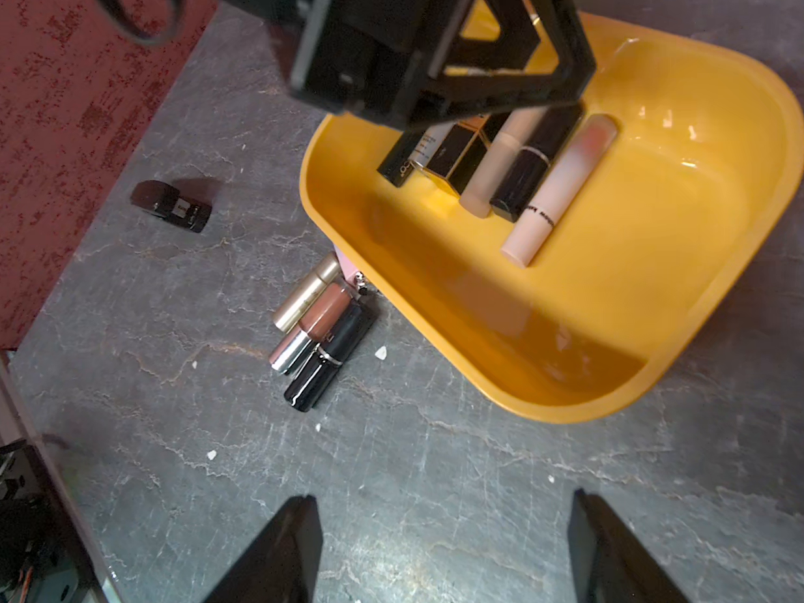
- Determine whether the pale pink tube @ (579, 158) is positioned to the right of the gripper in the frame.
- yep
- How much more must the gripper move forward for its fingers to be level with the pale pink tube @ (579, 158)?
- about 7.4 inches
